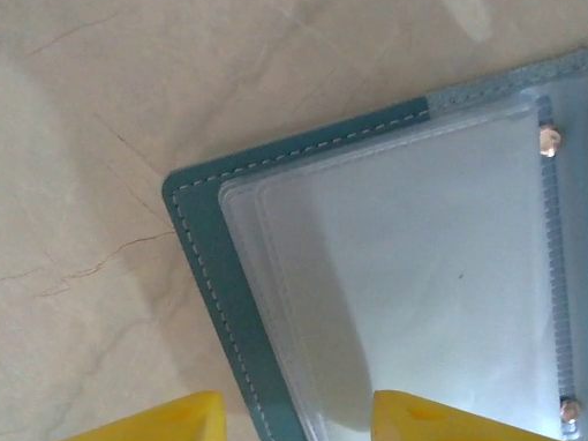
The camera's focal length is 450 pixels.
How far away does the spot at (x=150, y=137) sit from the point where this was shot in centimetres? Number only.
10.7

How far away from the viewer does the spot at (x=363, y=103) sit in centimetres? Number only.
9.9

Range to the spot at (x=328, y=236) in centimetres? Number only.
10.8

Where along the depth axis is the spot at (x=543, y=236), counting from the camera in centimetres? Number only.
10.1

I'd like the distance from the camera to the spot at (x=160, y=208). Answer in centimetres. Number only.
11.3

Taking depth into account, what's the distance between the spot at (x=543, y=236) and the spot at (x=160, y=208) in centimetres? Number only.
9.1

